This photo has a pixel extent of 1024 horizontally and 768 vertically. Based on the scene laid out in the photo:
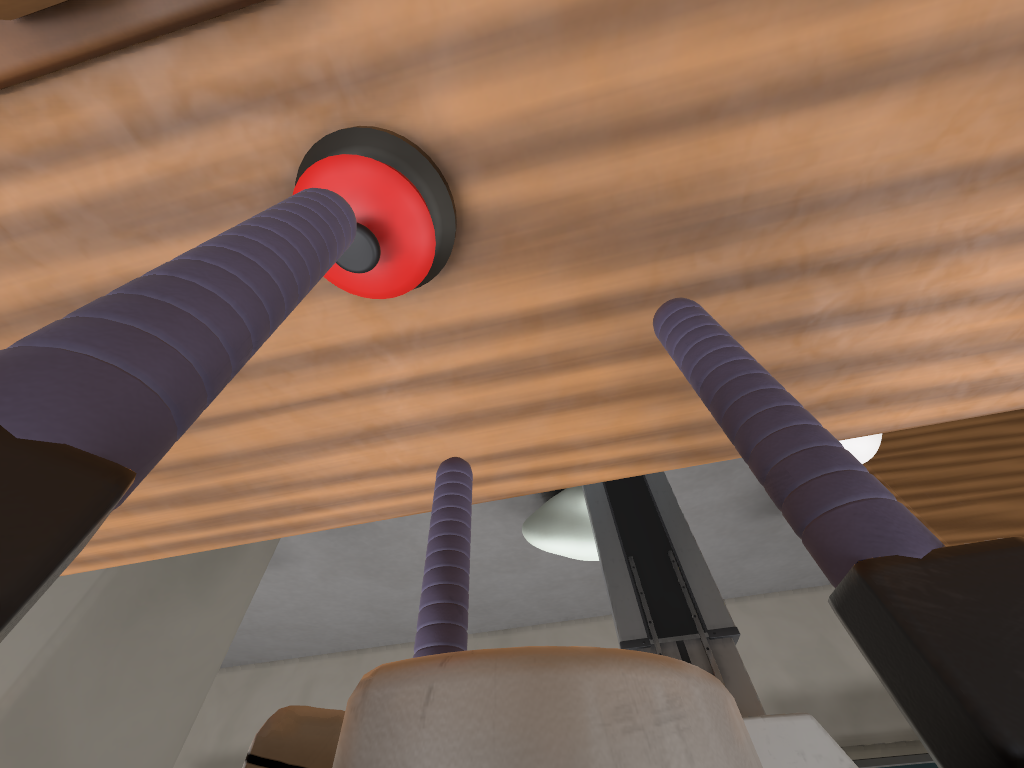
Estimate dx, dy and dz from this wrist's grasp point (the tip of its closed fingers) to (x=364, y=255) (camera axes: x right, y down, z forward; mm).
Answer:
(-74, -58, 63)

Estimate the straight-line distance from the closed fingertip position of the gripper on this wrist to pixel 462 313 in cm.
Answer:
17.6

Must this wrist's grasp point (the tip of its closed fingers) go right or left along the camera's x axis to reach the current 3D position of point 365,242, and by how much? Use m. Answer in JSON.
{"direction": "left", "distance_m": 0.072}

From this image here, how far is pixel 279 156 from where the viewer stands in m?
0.233

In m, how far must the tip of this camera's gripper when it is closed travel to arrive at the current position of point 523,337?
0.187

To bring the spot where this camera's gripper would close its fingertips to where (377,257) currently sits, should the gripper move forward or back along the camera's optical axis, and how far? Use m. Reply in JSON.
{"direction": "forward", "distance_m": 0.065}

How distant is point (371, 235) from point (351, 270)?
0.024 meters

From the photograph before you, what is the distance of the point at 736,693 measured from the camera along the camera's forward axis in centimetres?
70.2

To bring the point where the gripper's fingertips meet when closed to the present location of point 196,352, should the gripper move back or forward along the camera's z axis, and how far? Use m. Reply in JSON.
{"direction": "back", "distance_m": 0.094}

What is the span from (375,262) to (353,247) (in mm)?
13

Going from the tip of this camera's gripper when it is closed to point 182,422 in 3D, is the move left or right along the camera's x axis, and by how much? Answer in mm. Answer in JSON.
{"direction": "left", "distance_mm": 33}

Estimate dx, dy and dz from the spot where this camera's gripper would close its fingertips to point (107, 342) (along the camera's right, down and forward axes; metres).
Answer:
(-0.035, 0.009, -0.101)

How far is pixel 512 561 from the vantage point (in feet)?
7.669

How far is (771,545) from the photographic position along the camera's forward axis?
2368 millimetres

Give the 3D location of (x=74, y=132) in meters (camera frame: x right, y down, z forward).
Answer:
(-0.263, -0.151, 0.221)

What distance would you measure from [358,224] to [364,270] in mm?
24

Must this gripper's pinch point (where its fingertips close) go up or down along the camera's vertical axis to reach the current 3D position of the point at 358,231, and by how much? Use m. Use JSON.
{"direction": "up", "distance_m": 0.068}

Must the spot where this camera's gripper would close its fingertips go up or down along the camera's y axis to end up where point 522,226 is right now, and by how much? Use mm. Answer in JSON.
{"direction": "up", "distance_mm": 101}

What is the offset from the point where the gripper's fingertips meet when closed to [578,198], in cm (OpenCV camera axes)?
(5.4, -11.6, 11.6)

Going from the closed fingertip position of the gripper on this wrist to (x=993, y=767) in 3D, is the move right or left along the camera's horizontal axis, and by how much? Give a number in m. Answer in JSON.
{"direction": "right", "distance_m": 0.063}
